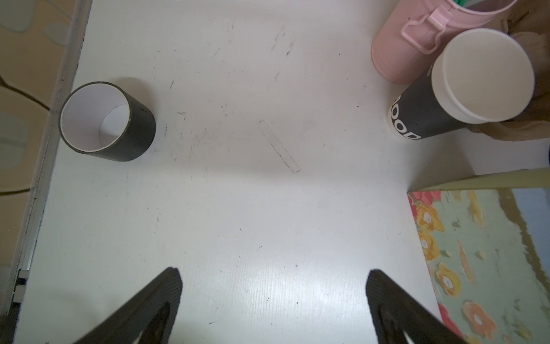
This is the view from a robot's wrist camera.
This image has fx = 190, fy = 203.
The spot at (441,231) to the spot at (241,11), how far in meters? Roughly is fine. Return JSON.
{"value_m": 0.41}
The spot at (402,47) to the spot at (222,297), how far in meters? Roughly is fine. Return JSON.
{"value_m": 0.38}
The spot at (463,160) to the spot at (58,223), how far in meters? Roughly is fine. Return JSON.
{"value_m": 0.58}
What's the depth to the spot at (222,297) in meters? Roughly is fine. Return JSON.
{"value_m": 0.26}
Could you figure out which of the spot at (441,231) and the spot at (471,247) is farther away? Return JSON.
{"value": "spot at (441,231)"}
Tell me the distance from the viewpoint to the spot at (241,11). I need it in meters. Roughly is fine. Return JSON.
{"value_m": 0.31}
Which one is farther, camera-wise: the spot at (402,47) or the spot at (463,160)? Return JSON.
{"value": "spot at (463,160)"}
